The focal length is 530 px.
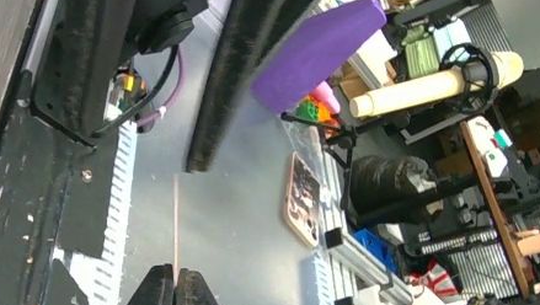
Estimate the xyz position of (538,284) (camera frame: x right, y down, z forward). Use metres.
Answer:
(1.192, 0.604, 2.562)

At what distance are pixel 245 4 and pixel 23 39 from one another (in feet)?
1.33

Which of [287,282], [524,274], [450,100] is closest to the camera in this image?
[287,282]

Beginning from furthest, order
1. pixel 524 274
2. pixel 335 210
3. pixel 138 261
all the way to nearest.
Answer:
1. pixel 524 274
2. pixel 335 210
3. pixel 138 261

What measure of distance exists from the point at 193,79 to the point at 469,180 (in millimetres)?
3010

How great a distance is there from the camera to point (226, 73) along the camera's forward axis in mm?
113

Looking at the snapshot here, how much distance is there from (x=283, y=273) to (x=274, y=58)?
1.071 feet

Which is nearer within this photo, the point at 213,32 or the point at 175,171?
the point at 175,171

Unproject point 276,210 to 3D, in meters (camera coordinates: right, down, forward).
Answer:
(0.006, 0.078, 0.710)

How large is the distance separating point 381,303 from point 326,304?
0.17 meters

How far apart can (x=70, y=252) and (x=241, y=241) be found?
25.2cm

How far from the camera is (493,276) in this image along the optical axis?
12.261ft

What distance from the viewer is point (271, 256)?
644mm

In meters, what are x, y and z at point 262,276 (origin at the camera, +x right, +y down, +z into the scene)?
(-0.009, 0.142, 0.609)

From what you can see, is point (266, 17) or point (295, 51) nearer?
point (266, 17)

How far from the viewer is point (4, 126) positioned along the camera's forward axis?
1.276ft

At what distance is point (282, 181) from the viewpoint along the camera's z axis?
0.77 meters

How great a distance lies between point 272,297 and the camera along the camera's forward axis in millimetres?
607

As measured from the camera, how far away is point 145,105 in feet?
1.77

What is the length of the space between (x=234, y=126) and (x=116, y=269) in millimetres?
334

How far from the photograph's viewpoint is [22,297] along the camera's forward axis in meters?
0.33

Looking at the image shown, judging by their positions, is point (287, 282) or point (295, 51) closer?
point (287, 282)

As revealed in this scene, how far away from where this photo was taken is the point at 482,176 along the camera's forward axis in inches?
113.54
